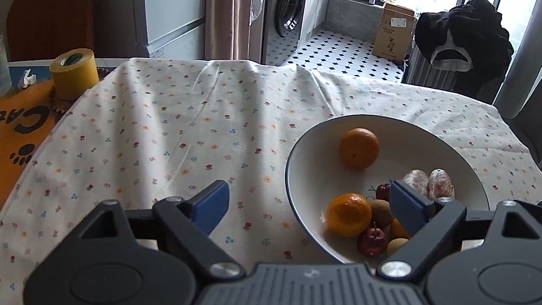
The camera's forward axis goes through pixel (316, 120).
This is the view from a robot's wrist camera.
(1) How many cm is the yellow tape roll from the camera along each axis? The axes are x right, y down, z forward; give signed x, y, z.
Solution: (-33.9, -6.2, 31.3)
